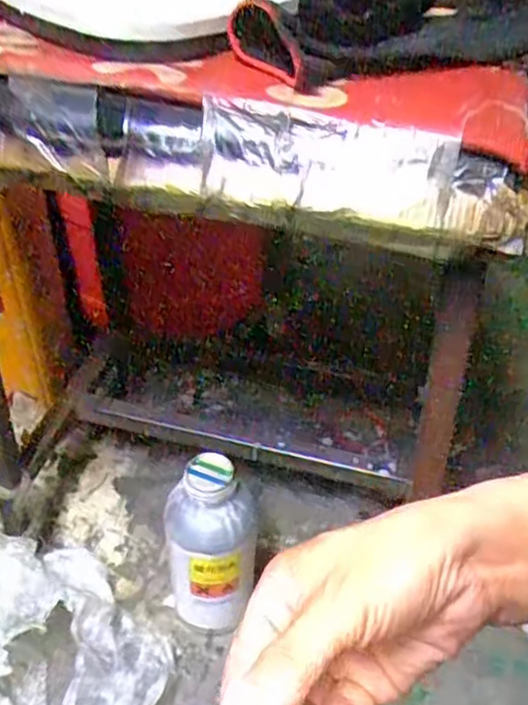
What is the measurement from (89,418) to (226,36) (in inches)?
18.96

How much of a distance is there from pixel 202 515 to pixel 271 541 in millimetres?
222

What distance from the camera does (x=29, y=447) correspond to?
2.743 feet

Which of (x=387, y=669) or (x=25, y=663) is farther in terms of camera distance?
(x=25, y=663)

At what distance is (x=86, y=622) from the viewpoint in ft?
1.999

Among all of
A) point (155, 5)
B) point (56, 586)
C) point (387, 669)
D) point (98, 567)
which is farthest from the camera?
point (98, 567)

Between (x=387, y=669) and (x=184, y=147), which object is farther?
(x=184, y=147)

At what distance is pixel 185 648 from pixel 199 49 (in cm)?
54.7

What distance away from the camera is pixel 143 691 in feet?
1.935

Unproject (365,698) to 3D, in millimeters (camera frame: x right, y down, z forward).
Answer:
(39, 134, 248)

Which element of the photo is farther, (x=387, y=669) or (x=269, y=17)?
(x=269, y=17)

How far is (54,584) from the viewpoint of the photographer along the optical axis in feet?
1.998

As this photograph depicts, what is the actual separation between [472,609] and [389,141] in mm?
242

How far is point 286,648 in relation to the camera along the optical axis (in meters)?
0.218

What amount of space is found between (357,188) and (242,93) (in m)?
0.088

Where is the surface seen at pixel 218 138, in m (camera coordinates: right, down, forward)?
(-0.025, -0.119, 0.384)

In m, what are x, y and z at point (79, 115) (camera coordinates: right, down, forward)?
(-0.106, -0.135, 0.395)

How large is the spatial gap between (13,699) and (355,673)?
0.482m

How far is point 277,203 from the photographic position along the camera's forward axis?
0.383 metres

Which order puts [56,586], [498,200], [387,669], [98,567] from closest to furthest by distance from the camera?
[387,669] < [498,200] < [56,586] < [98,567]

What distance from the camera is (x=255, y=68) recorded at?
1.339ft

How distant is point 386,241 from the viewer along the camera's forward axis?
1.259 feet

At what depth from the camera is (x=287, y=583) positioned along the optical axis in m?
0.259
